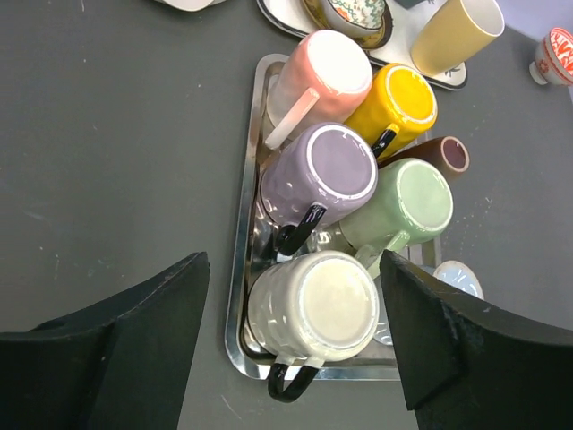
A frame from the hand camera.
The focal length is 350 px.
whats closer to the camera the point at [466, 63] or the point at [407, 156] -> point at [407, 156]
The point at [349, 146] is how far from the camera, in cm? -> 31.2
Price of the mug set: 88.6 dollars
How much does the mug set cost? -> 88.6 dollars
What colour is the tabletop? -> Dark grey
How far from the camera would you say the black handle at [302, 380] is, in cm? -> 25.7
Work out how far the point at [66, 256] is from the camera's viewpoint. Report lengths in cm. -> 27.3
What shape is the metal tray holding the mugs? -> Rectangular with rounded corners
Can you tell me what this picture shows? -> A gripper's two dark fingers reach towards a metal tray of colourful mugs on a grey surface, with more dishes on another tray behind.
